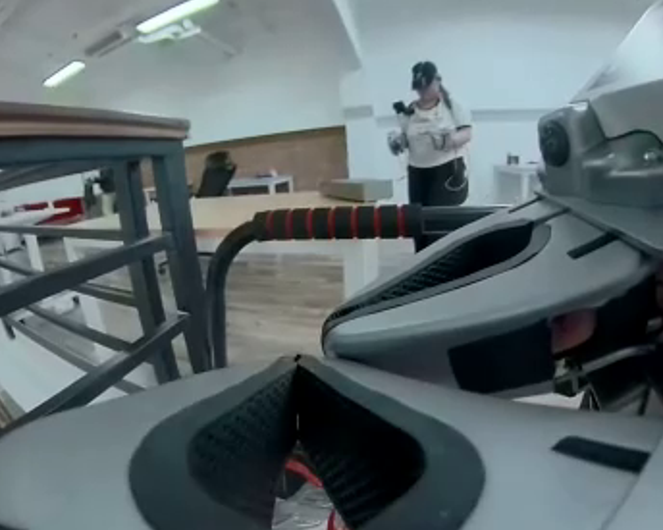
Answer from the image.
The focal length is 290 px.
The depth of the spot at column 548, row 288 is 0.3 ft.
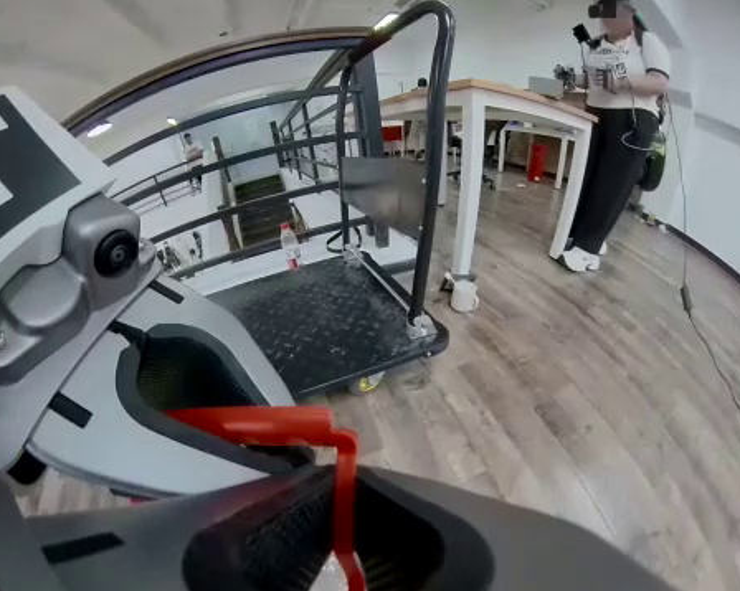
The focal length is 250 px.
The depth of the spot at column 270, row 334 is 2.1 ft.
